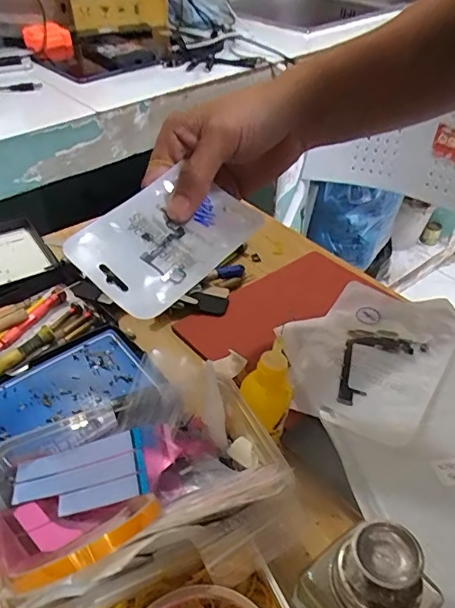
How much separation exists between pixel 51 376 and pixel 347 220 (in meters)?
0.99

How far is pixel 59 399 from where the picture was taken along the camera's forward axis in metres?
0.36

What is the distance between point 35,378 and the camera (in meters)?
0.38

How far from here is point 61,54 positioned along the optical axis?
841 millimetres

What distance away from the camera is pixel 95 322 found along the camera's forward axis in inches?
18.08

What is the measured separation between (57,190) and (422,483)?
574 millimetres

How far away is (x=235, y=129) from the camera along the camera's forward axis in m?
0.32

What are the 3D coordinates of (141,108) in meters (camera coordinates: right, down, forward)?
(-0.119, -0.267, 0.684)

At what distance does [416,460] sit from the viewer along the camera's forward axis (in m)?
0.33

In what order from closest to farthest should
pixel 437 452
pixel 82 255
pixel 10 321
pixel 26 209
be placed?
pixel 82 255
pixel 437 452
pixel 10 321
pixel 26 209

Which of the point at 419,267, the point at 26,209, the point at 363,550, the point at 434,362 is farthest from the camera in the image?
the point at 419,267

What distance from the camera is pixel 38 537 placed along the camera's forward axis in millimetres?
249

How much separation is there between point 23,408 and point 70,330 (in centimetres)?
10.8

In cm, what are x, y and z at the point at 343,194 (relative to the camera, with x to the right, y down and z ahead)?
(28.1, -26.2, 121.0)

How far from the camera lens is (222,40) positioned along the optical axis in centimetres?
83.1

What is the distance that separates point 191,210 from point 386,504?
0.23 meters

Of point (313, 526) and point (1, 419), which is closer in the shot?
point (313, 526)

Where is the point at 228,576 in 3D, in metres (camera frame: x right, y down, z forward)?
(0.001, 0.144, 0.237)

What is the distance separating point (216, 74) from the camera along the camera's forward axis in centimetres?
74.8

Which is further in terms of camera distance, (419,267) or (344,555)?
(419,267)

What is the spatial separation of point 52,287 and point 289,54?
22.42 inches

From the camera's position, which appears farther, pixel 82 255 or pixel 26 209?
pixel 26 209

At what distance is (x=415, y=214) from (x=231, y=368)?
4.221 ft
